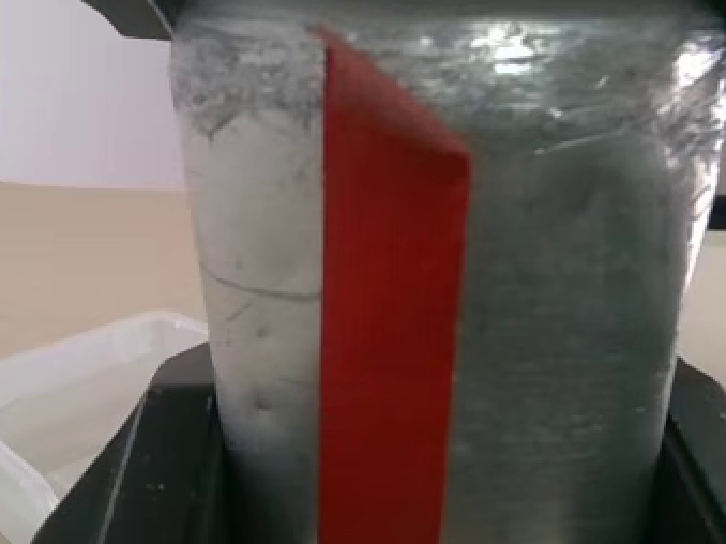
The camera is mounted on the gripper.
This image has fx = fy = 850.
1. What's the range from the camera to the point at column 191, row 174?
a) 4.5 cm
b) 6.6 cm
b
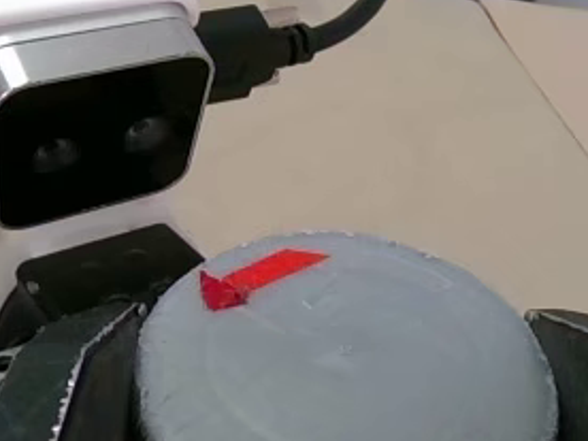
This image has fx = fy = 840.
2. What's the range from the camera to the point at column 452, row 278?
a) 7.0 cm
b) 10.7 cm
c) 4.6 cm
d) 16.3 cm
b
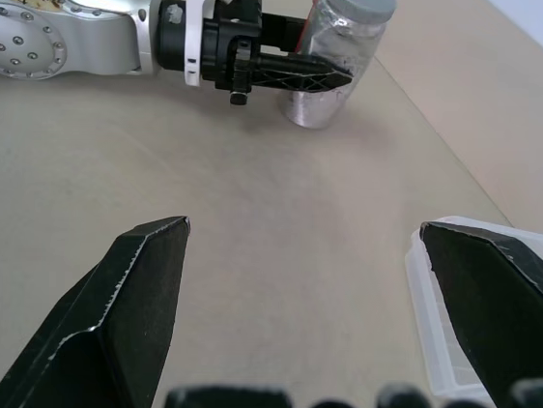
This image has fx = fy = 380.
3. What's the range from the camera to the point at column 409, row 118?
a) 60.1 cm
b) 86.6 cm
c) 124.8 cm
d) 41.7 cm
d
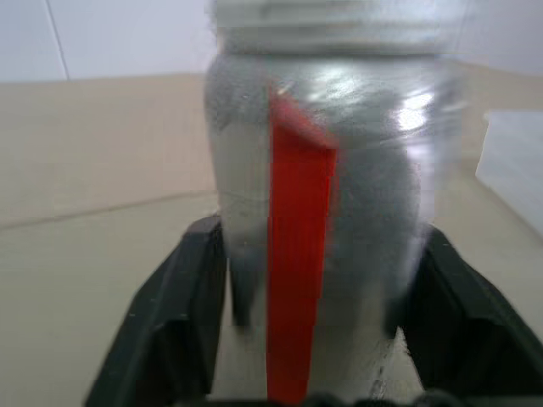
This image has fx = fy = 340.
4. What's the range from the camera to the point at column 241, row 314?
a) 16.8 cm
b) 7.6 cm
b
